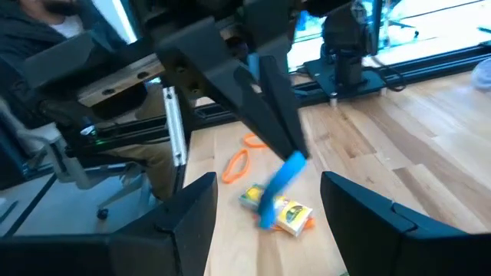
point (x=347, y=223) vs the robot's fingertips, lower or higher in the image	lower
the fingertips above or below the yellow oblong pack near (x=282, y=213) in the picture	above
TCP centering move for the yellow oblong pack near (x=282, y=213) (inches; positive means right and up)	(+1.1, -5.7)
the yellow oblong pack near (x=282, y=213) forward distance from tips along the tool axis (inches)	6.4
